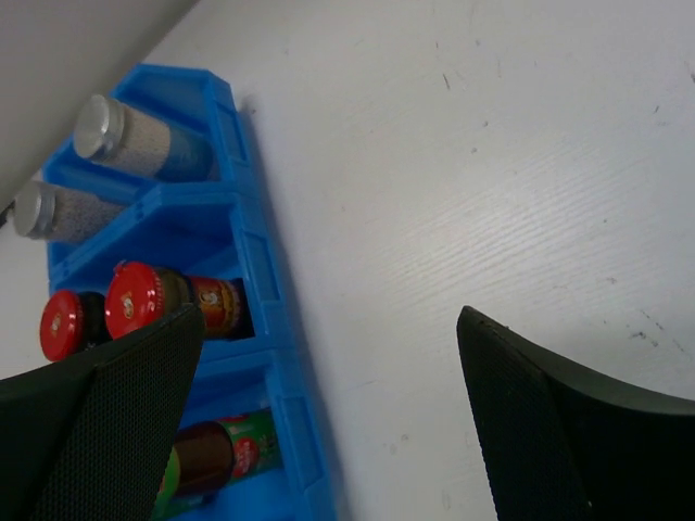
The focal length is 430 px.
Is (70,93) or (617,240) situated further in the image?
(70,93)

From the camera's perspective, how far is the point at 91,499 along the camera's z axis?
0.09 metres

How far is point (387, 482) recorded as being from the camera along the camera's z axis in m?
0.34

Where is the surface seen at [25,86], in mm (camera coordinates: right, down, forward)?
(-484, -271, 631)

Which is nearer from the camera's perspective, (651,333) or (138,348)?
(138,348)

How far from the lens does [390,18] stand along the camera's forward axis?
39.7cm

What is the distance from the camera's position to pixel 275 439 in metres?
0.36

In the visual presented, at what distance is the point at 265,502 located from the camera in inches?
15.80

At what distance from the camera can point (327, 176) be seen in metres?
0.41

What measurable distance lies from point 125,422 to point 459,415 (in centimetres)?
27.0

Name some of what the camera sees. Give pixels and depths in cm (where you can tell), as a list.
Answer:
- red-capped bottle (164, 305)
- bin (261, 271): 38.6 cm
- labelled bottle (223, 455): 31.4 cm
- silver-capped bottle (137, 139): 37.2 cm

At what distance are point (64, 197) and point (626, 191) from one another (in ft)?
1.61

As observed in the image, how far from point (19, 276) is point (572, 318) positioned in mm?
888

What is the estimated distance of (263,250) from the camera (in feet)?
1.31

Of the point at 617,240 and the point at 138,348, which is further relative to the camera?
the point at 617,240

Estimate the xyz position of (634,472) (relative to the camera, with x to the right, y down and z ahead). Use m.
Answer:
(0.041, 0.029, 0.060)

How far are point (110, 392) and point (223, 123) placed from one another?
1.293 feet

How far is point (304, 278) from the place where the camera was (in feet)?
1.35
